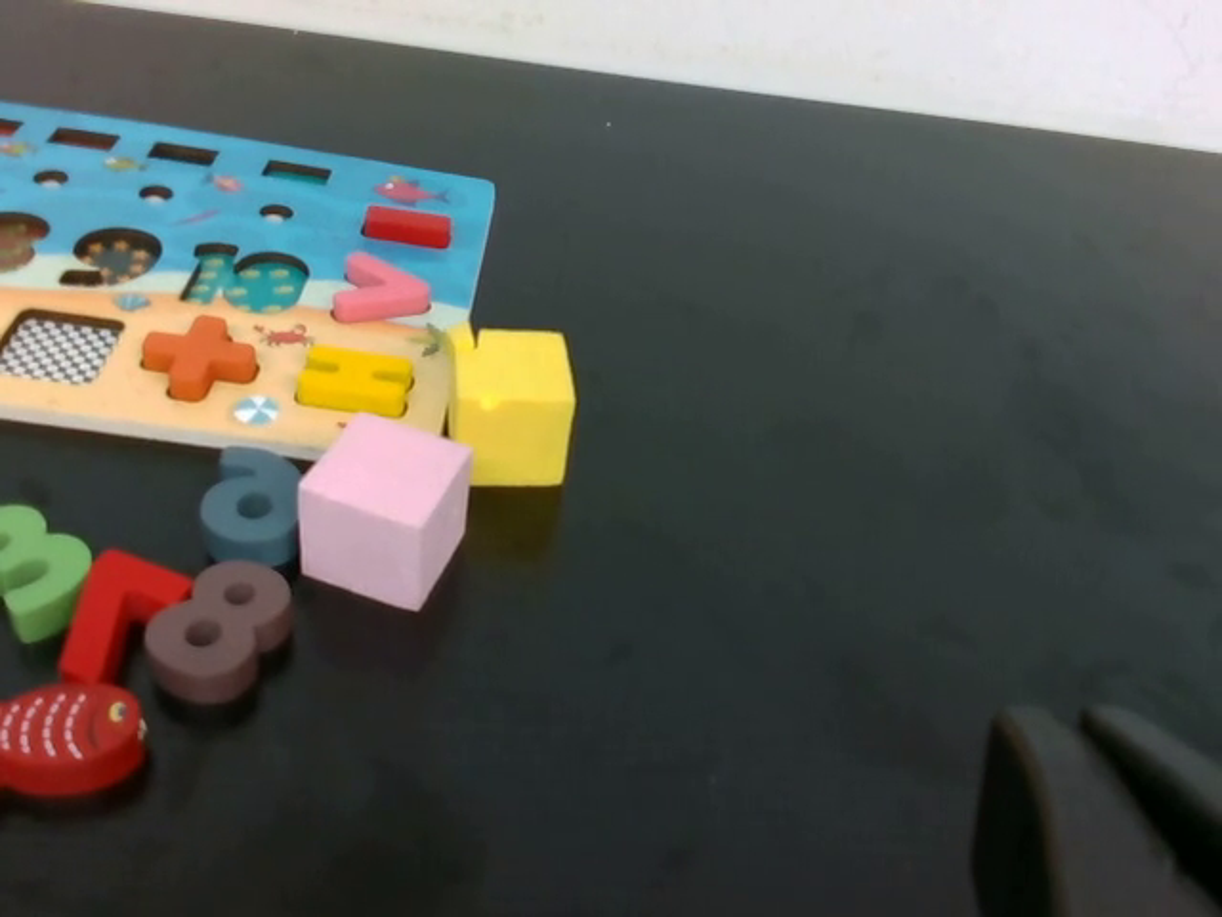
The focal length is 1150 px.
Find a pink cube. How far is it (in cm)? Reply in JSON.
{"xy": [384, 497], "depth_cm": 23.3}
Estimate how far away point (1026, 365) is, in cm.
35.7
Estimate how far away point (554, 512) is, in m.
0.273
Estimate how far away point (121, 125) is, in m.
0.349
